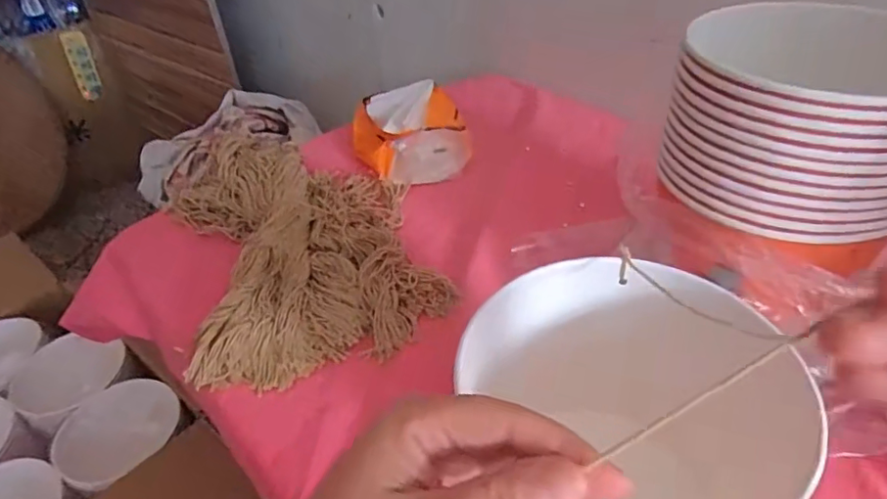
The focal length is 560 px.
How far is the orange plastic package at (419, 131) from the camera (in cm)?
65.9
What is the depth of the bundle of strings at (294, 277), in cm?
54.6
